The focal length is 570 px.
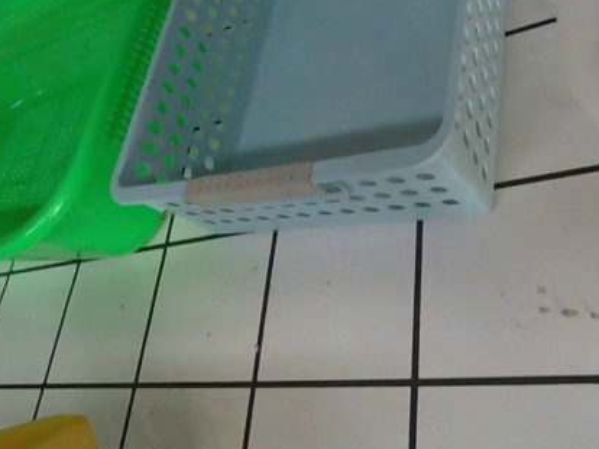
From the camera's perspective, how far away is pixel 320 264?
336 millimetres

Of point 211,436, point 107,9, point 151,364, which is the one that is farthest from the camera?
point 107,9

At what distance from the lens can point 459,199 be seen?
271 millimetres

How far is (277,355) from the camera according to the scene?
328 millimetres

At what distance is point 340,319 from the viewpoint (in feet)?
1.025

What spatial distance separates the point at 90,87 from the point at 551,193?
18.36 inches

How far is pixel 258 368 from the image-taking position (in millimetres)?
331

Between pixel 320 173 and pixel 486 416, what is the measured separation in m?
0.131

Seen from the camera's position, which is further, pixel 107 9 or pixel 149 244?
pixel 107 9

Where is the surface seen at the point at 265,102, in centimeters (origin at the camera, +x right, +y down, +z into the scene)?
(-2.4, -8.9, 42.1)

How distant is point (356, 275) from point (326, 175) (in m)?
0.089

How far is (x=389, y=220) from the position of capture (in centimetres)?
31.6

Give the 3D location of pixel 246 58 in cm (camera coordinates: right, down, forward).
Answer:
(-3.9, -12.4, 43.3)

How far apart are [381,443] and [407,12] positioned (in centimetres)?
26.9

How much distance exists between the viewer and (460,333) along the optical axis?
0.270 meters

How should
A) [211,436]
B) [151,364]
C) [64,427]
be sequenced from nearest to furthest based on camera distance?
[64,427], [211,436], [151,364]

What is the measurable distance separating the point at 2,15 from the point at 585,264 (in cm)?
55.8

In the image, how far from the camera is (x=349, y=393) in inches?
11.48

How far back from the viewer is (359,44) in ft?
1.277

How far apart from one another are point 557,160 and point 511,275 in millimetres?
64

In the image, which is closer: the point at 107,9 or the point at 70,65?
the point at 107,9

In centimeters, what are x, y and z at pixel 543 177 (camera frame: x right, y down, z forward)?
(12.2, -2.4, 27.7)

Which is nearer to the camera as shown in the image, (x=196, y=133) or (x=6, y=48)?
(x=196, y=133)
